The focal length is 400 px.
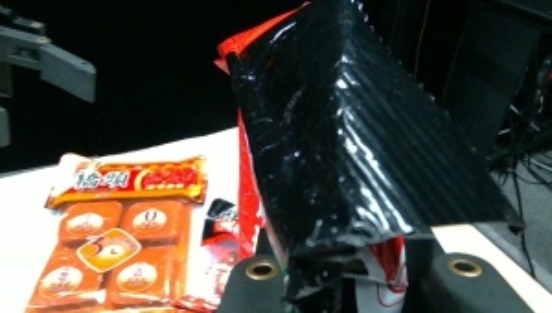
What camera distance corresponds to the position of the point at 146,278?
39.0 cm

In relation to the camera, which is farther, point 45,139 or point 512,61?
point 512,61

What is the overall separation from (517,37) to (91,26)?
134.0 cm

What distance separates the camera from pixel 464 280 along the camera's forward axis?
0.222 feet

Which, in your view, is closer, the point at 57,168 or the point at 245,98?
the point at 245,98

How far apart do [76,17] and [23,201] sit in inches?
28.02

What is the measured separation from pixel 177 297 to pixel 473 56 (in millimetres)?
1423

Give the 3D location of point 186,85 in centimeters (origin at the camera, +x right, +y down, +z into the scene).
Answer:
(-27.3, -21.8, 127.6)

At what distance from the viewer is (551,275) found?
1.237m

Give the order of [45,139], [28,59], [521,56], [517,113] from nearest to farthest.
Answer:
[28,59] < [45,139] < [521,56] < [517,113]

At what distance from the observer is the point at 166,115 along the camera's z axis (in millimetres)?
1296

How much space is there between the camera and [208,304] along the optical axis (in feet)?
1.212

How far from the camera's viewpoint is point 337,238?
5.1 cm

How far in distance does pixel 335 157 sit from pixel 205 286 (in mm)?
369

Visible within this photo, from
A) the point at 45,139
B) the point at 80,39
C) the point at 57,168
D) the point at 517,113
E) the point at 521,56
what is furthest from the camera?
the point at 517,113

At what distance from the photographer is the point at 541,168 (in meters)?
1.700

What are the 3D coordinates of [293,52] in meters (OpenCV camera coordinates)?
(0.004, -0.020, 0.080)

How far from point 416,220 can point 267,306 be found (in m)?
0.029

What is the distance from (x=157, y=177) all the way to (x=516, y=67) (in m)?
1.380

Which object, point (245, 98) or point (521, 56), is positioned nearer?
point (245, 98)

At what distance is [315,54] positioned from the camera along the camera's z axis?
0.074 m

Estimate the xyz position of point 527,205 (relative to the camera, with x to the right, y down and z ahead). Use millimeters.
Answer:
(1004, 194, 1511)

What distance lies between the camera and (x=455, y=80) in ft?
4.937
